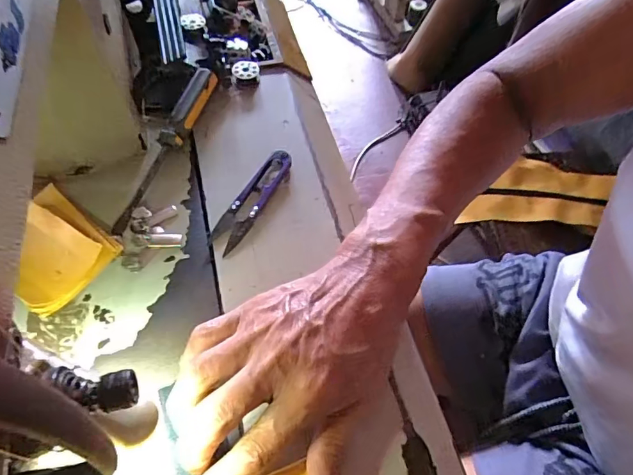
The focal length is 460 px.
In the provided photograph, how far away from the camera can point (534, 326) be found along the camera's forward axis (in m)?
0.460

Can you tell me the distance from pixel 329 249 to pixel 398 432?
12.8 cm

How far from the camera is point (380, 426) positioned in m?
0.256

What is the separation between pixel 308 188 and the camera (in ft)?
1.187

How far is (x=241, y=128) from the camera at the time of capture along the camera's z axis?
404mm

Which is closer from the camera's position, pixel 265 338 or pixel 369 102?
pixel 265 338

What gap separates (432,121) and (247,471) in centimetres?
27.2

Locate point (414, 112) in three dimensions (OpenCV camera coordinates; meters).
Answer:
(0.309, -0.395, 1.436)

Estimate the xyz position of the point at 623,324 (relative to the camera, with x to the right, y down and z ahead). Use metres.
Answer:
(0.211, 0.060, 0.313)

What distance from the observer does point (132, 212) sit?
33.7 cm

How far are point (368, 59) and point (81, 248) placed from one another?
161.2 centimetres

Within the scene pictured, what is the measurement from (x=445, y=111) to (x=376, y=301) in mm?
182

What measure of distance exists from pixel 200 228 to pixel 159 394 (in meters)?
0.122

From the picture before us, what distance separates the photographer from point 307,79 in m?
0.466

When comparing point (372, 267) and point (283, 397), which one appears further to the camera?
point (372, 267)

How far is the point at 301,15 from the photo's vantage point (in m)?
1.854

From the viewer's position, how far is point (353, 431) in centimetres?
24.5

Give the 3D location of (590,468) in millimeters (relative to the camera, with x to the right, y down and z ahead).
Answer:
(233, 197, 387)

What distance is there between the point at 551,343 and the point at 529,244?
0.917 ft

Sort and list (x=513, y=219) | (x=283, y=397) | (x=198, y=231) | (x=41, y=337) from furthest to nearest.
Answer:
(x=513, y=219)
(x=198, y=231)
(x=41, y=337)
(x=283, y=397)

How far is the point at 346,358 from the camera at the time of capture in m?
0.236

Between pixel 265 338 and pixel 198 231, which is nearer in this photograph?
pixel 265 338

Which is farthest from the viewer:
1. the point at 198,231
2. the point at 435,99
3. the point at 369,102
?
the point at 369,102
